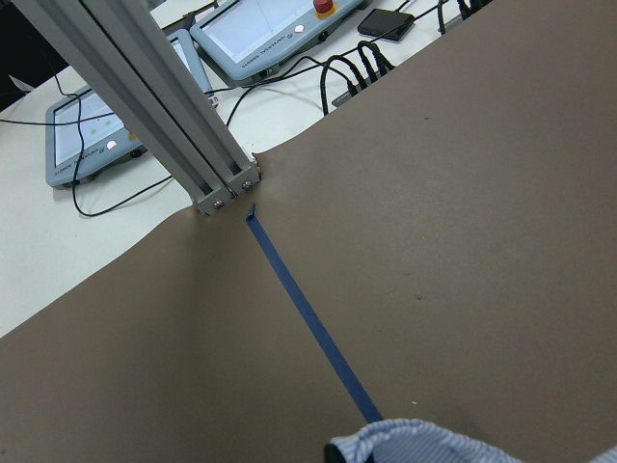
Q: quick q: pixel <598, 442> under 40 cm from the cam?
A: yes
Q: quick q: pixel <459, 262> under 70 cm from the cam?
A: yes
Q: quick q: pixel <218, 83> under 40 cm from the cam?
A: no
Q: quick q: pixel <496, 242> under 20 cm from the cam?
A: no
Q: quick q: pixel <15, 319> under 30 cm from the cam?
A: no
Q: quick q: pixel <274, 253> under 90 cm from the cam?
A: yes
